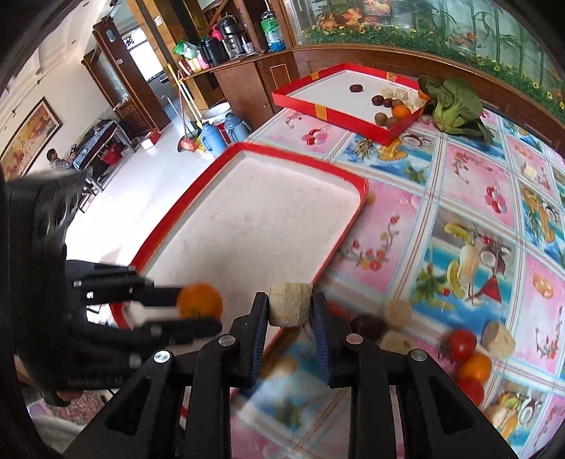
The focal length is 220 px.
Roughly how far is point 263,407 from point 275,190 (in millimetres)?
242

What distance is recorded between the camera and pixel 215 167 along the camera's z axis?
28.3 cm

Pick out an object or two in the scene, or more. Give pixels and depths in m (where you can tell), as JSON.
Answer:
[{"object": "patterned tablecloth", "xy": [459, 184], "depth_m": 0.214}, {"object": "dark fruit", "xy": [366, 327], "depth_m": 0.151}, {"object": "leafy green vegetable", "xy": [456, 106]}, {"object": "beige cylindrical chunk", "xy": [290, 304], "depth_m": 0.109}, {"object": "tomato", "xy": [463, 344]}]

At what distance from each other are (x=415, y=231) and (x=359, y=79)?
436mm

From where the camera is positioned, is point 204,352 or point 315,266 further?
point 315,266

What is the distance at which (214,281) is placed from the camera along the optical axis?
224mm

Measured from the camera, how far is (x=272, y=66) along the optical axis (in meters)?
1.04

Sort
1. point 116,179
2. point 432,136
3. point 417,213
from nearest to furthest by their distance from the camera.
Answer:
point 417,213 < point 432,136 < point 116,179

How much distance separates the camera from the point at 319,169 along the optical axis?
24.8 centimetres

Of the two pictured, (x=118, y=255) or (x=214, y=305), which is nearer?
(x=214, y=305)

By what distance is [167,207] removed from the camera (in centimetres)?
158.9

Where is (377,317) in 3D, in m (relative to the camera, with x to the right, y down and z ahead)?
(0.069, 0.059, 0.153)

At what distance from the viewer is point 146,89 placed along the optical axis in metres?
2.14

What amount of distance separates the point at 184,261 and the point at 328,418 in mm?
231

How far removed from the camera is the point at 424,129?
0.28 meters

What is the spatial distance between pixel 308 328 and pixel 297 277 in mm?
51

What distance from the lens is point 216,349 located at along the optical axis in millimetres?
70

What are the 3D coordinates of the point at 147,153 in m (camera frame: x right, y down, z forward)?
(-1.972, -1.257, 2.393)
